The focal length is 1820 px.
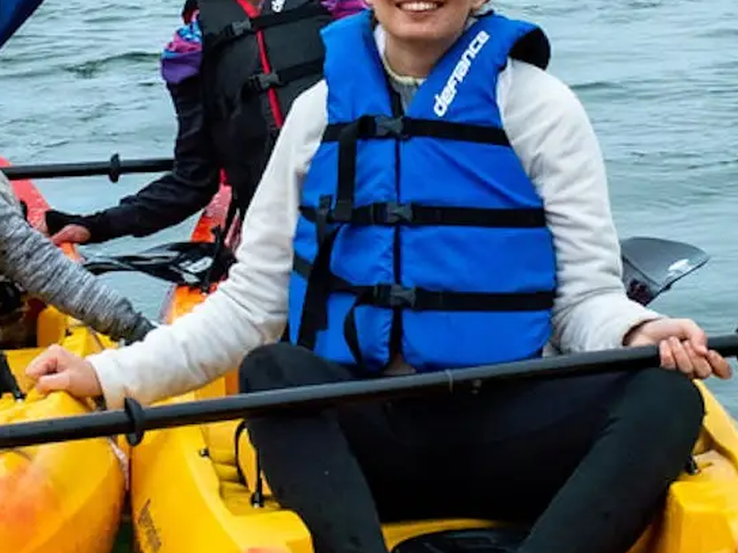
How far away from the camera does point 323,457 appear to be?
3401 millimetres

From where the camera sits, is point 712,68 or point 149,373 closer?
point 149,373

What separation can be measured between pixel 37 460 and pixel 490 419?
103 cm

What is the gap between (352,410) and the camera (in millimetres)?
3555

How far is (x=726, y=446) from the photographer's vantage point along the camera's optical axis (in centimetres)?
370

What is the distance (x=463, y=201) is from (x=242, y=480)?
752mm

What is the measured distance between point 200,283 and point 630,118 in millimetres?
5626

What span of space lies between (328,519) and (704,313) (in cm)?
386

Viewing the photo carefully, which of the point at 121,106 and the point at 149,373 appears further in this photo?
the point at 121,106

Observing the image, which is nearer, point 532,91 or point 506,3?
point 532,91

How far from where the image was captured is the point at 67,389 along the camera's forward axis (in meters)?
3.47

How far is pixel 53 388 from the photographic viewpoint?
11.3 feet

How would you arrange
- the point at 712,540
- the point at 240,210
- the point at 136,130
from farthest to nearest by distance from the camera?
the point at 136,130
the point at 240,210
the point at 712,540

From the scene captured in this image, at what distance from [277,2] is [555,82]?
5.86 feet

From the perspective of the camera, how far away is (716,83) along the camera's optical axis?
36.7 feet

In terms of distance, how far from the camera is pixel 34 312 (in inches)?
203

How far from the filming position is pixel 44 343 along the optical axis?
16.9 feet

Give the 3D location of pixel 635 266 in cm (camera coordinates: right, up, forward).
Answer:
(73, 3, 505)

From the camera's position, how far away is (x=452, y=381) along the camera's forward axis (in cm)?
334

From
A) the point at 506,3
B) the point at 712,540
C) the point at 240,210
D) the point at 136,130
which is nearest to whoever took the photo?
the point at 712,540

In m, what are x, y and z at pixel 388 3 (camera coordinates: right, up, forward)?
(0.04, 0.53, 3.54)

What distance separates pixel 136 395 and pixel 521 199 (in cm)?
85

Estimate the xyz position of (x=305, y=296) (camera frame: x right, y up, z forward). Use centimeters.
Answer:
(-13, -4, 366)
